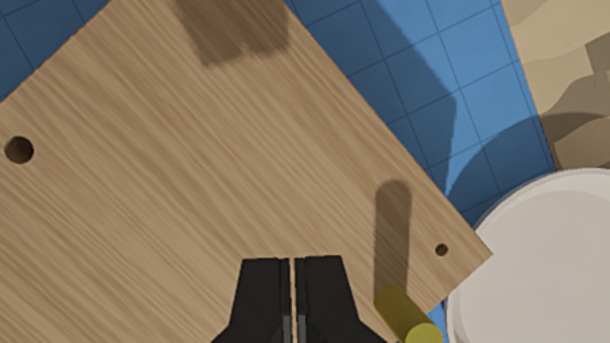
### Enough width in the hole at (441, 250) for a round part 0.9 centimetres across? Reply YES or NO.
NO

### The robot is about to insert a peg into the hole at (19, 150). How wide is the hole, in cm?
0.9 centimetres

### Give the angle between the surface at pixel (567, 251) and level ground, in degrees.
0°

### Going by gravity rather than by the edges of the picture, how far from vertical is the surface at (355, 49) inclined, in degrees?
90°

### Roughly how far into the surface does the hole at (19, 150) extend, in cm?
1.7 centimetres

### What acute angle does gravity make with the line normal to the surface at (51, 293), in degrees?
0°

